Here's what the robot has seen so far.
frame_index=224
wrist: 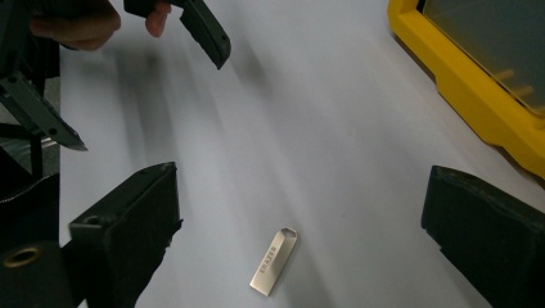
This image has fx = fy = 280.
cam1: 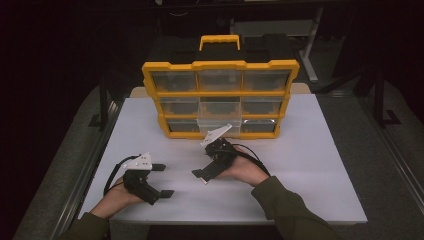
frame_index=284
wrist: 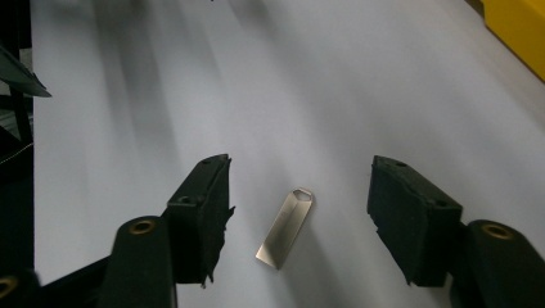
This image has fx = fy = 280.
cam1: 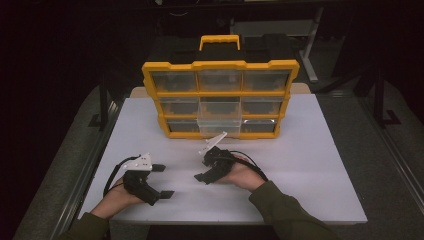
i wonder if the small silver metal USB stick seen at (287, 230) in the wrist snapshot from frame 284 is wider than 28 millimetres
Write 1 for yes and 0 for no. 0
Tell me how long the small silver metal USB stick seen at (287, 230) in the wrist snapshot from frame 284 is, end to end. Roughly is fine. Measured along its longest side, the small silver metal USB stick seen at (287, 230) in the wrist snapshot from frame 284 is about 39 millimetres.
